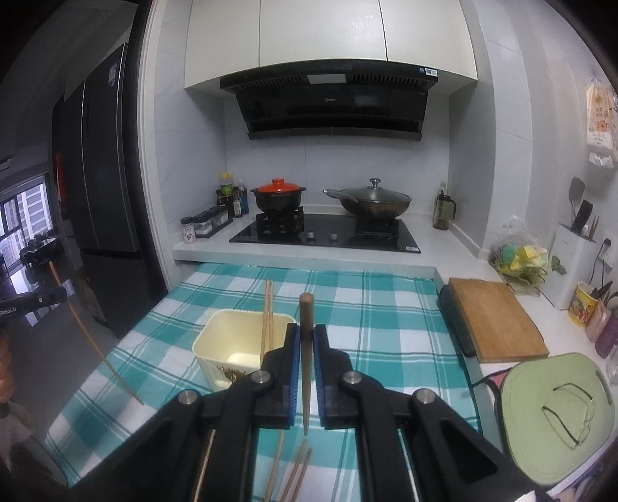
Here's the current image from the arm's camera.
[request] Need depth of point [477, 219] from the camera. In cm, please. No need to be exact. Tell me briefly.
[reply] Point [477, 219] appears at a camera distance of 75 cm.
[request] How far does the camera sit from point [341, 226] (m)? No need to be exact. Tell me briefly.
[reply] In this image, the depth of point [341, 226] is roughly 1.04 m.
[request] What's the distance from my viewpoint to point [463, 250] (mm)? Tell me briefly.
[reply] From the lens, point [463, 250] is about 807 mm away.
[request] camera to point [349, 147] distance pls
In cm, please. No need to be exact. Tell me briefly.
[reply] Along the camera's viewing axis, point [349, 147] is 110 cm out.
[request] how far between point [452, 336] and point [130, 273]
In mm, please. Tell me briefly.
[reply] In the real scene, point [452, 336] and point [130, 273] are separated by 1332 mm, point to point.
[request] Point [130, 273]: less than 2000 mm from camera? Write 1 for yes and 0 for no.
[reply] 1
